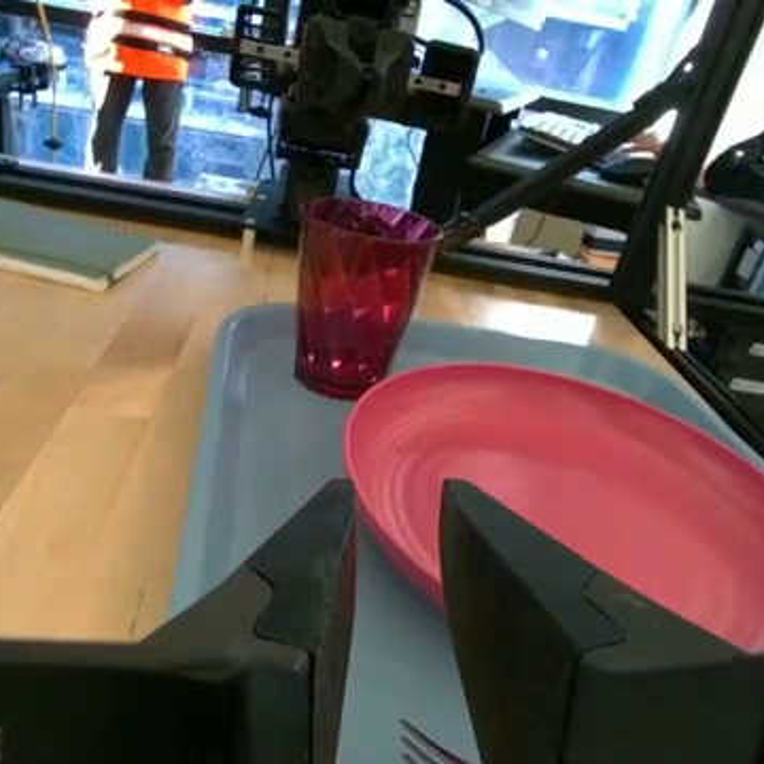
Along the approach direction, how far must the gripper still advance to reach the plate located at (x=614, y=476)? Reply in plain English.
Projected onto the approach axis, the distance from the fingertips to the plate located at (x=614, y=476) comes to 0.295m.
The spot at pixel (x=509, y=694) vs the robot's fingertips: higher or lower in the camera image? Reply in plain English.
In the camera image, the spot at pixel (x=509, y=694) appears lower than the robot's fingertips.
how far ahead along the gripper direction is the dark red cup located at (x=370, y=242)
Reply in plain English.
Measured along the approach axis, the fingertips are short of the dark red cup located at (x=370, y=242) by 0.311m.
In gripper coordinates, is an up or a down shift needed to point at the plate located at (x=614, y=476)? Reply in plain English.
For pointing at the plate located at (x=614, y=476), the required vertical shift in the gripper's frame is down.
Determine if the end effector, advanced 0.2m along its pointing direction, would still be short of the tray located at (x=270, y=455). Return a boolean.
true
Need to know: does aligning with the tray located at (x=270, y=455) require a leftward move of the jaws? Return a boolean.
true
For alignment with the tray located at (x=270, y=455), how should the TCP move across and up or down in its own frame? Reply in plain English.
The in-plane displacement from the gripper axis to the tray located at (x=270, y=455) amounts to 0.047m to the left and 0.120m down.
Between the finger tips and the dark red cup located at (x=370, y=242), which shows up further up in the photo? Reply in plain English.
In the photo, the dark red cup located at (x=370, y=242) appears further up.
